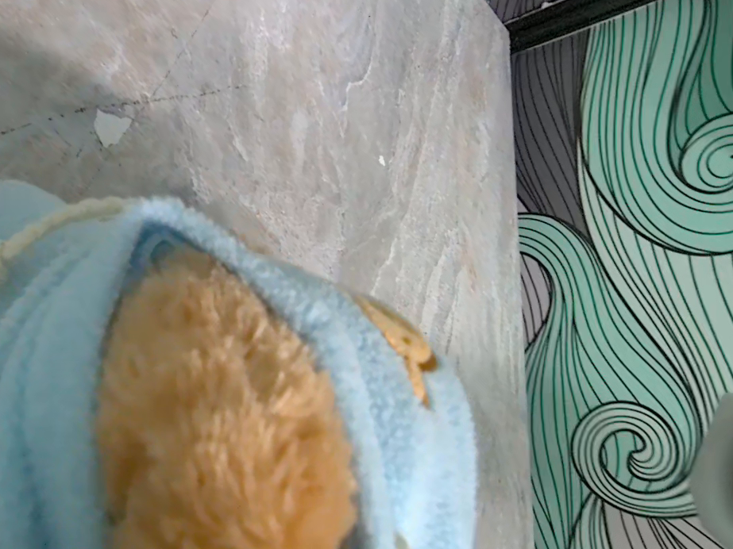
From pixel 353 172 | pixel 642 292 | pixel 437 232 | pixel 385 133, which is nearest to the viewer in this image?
pixel 353 172

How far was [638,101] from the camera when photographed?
749 mm

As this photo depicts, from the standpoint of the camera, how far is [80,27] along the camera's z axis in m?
0.213

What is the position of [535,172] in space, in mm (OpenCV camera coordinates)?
(203, -122, 788)

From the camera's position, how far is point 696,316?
0.693 m

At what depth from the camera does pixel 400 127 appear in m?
0.470

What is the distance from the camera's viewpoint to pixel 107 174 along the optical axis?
0.216 m

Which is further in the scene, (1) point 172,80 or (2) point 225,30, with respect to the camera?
(2) point 225,30

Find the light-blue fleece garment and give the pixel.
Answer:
(7, 484)

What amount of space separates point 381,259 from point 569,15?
51.9 cm

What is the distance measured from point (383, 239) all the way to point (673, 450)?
0.449 metres

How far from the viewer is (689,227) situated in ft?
2.323

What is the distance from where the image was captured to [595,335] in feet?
2.403

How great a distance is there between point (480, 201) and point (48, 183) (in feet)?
1.591

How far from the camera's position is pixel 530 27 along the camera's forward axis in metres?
0.801

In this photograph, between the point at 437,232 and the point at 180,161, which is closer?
the point at 180,161

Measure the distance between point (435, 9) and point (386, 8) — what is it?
10.8 centimetres

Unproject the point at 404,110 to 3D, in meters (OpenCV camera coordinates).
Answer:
(0.025, -0.128, 0.481)
